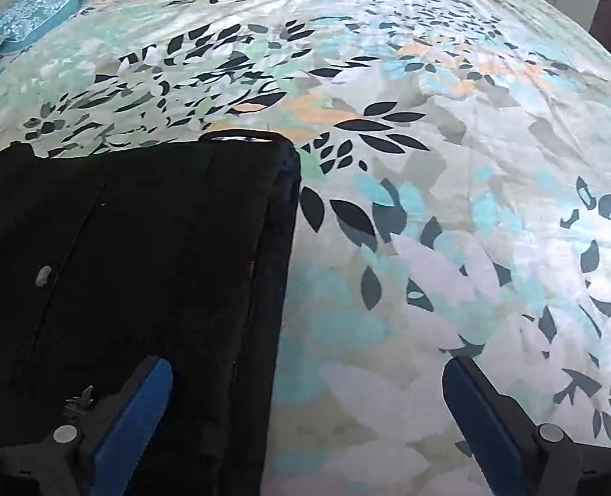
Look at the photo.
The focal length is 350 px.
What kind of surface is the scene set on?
It is a bed-like surface covered with a leaf-patterned sheet.
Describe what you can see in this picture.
A dark, folded item that looks like a garment lies on the left side of a pale sheet printed with leaves in grey, black, aqua and orange. Two gripper fingers with blue inner faces reach in from the bottom edge. A bit of blue patterned fabric shows in the top left corner.
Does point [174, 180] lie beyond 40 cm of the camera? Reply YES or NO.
NO.
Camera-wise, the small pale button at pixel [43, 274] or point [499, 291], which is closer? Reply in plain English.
Measured from the camera, the closer of the small pale button at pixel [43, 274] and point [499, 291] is the small pale button at pixel [43, 274].
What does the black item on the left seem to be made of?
Dark fabric
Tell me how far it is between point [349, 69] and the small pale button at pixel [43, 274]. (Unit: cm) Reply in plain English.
Point [349, 69] and the small pale button at pixel [43, 274] are 34.5 cm apart.
